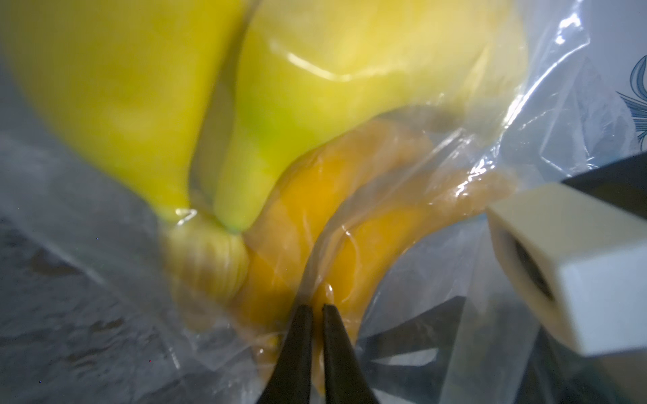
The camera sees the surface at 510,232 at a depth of 7.4 centimetres.
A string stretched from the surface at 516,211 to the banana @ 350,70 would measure 7.1 centimetres.
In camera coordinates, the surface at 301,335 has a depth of 7.6 centimetres.
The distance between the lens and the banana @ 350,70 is 4.8 centimetres.
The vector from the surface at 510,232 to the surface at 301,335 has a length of 7.6 centimetres.
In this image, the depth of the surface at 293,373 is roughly 6.2 centimetres.
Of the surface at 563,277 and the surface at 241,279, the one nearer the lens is the surface at 563,277.
